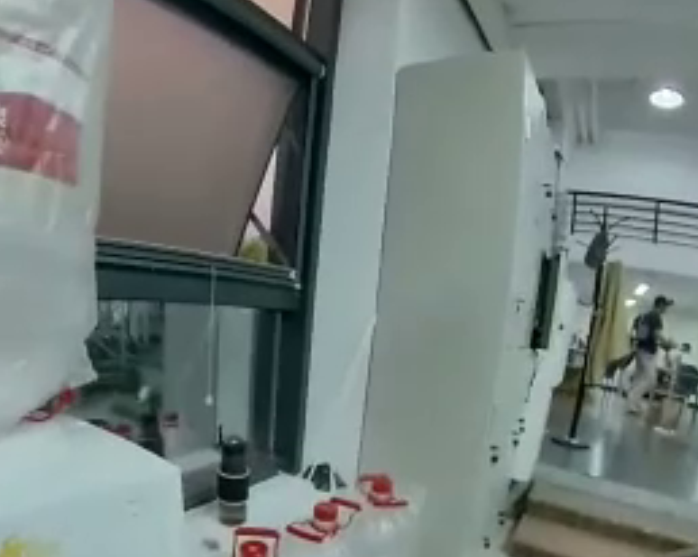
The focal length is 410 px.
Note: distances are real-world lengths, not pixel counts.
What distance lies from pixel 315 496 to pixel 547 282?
1304 millimetres

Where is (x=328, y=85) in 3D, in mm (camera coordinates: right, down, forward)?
(-69, -724, 1576)

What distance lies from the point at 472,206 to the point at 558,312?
78.4 centimetres

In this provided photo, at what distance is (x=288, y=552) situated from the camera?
0.744 m

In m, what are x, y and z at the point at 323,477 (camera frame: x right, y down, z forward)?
(-0.092, 0.706, 1.343)

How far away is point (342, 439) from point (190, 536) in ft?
2.085

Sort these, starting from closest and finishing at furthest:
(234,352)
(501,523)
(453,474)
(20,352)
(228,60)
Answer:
1. (20,352)
2. (453,474)
3. (228,60)
4. (234,352)
5. (501,523)

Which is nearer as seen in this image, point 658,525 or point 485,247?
point 485,247

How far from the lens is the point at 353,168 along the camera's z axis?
1495mm

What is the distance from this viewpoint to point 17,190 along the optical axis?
254 mm

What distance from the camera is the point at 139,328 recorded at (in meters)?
1.099

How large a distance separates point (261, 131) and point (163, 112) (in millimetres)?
385

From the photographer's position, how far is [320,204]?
5.041 ft

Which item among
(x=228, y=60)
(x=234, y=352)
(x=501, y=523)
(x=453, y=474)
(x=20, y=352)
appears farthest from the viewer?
(x=501, y=523)

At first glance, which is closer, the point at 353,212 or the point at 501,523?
the point at 353,212

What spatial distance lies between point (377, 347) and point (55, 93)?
1.165m

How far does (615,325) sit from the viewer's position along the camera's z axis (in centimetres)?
273.9

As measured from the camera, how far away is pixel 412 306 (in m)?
1.298

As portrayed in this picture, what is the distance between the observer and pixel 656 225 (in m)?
5.823

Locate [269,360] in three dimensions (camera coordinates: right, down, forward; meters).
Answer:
(-0.302, 0.300, 1.511)

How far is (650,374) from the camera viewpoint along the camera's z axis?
424.3cm

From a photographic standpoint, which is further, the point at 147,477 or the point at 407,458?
the point at 407,458

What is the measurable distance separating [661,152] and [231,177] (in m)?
6.969
